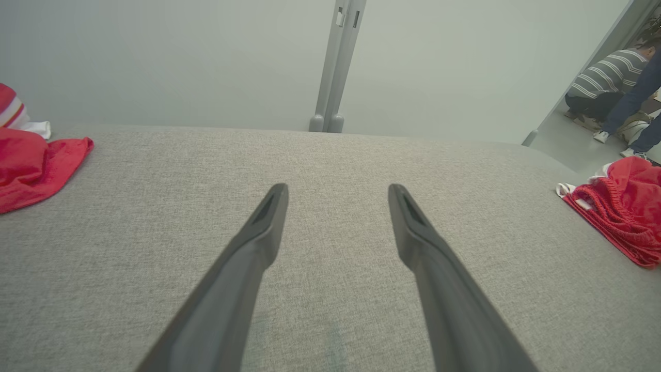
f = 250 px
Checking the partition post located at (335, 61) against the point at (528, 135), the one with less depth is the partition post located at (335, 61).
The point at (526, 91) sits 862 mm from the camera.
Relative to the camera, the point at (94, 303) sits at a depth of 136 mm.
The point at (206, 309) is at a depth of 58 mm.
